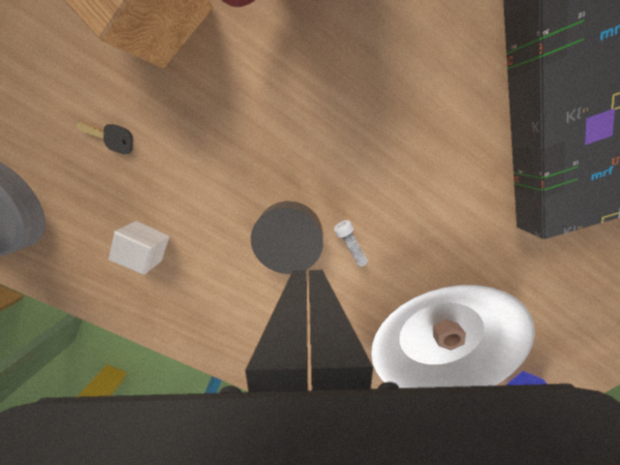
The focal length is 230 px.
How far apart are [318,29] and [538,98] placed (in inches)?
5.76

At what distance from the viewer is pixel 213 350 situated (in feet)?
0.886

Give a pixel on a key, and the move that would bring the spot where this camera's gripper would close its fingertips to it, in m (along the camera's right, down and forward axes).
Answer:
(111, 137), offset (-0.153, -0.101, 0.061)

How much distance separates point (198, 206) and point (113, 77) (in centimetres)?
10.6

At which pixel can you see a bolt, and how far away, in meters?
[351, 241], 0.199 meters

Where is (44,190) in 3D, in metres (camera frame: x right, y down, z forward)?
(-0.233, -0.037, 0.202)

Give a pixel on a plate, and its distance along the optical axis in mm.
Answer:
(471, 363), 254 mm

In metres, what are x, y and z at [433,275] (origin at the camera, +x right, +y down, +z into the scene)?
(0.119, 0.042, 0.222)

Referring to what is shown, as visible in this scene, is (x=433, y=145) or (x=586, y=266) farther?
(x=586, y=266)

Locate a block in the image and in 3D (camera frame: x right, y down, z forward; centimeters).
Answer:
(138,247), at (-14.2, 1.2, 19.0)

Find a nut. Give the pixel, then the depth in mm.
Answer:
(450, 340), 238 mm

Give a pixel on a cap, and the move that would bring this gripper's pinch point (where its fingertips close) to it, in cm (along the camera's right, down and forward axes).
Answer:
(288, 237), offset (-1.7, -2.2, 7.0)

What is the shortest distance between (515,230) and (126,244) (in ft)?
1.088

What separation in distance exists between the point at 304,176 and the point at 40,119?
8.29 inches

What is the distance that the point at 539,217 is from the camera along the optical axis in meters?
0.174

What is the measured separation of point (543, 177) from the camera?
16.0 cm

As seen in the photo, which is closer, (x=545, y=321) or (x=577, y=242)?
(x=577, y=242)

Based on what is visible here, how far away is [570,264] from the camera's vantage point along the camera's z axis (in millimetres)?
213

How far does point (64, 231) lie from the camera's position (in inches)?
8.53

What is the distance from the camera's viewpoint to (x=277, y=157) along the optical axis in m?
0.185

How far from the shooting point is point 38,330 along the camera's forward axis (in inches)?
61.93

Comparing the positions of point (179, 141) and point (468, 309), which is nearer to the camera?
point (179, 141)

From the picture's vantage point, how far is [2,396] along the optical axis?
1203mm
